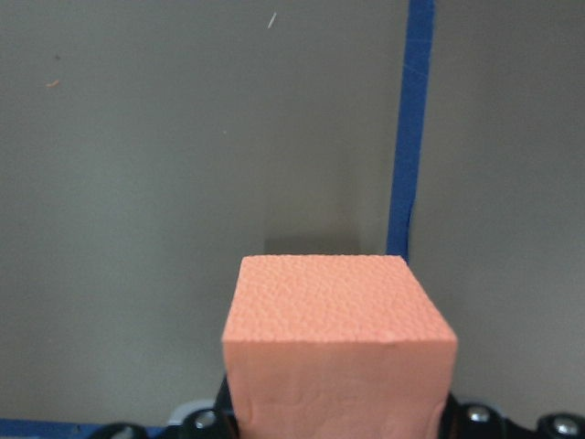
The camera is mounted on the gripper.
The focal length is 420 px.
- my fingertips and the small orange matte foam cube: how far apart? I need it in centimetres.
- 6 centimeters
